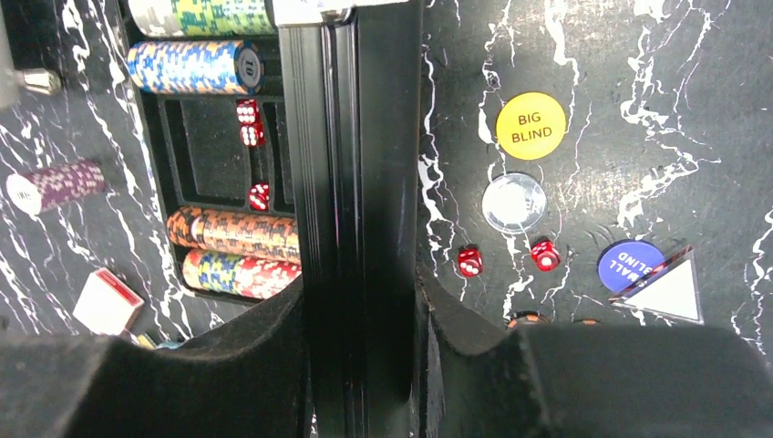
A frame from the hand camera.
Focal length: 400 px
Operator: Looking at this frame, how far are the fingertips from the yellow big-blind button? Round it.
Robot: about 20 cm
